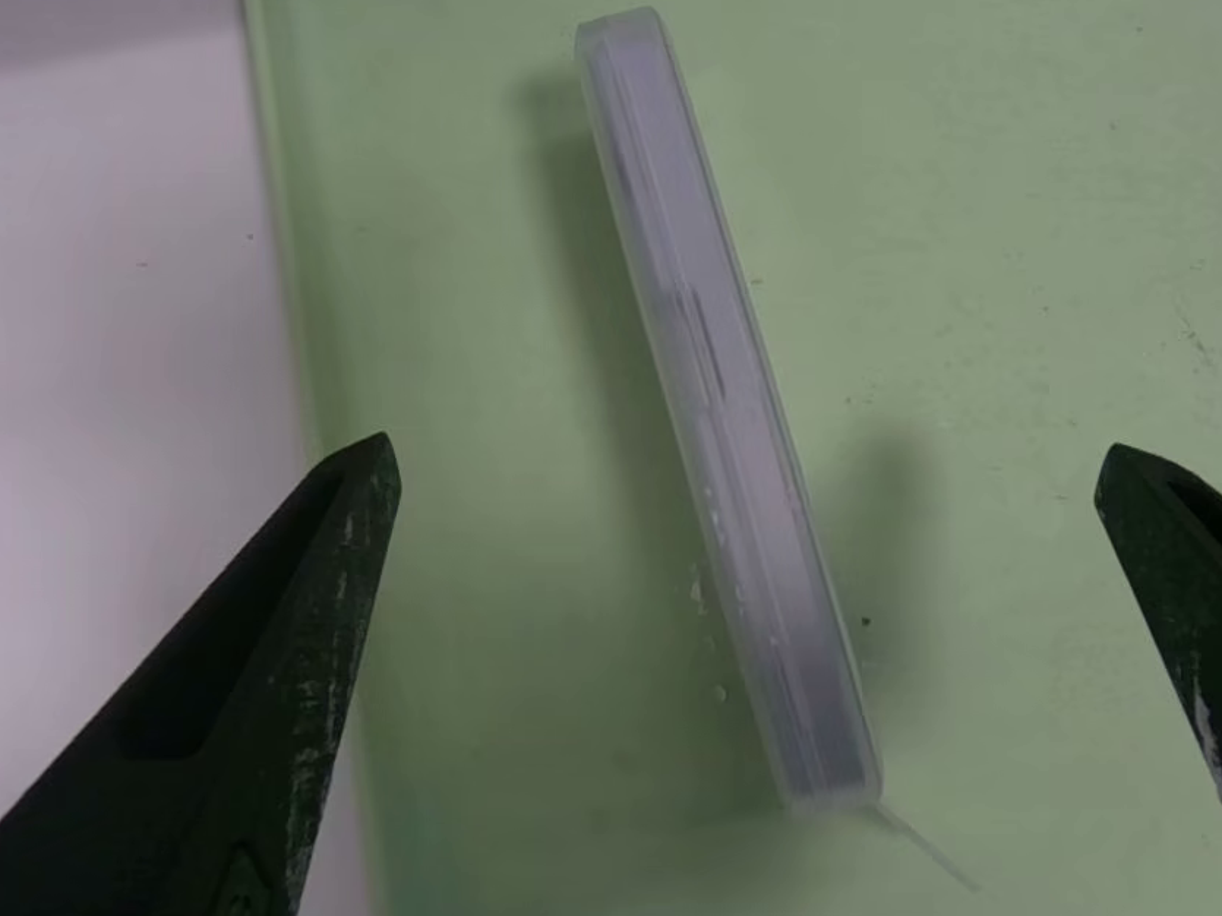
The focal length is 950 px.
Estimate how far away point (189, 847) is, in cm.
6.6
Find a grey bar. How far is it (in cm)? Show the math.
Location: (728, 422)
Opposite edges: (676, 428), (777, 399)
Size in the image = √((777 − 676)² + (428 − 399)²) = 105 px
True size ≈ 1.5 cm
Distance = focal length × true size ÷ size in the image = 950 × 1.5 ÷ 105 = 13.6 cm
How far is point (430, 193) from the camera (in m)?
0.18
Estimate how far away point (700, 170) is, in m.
0.14
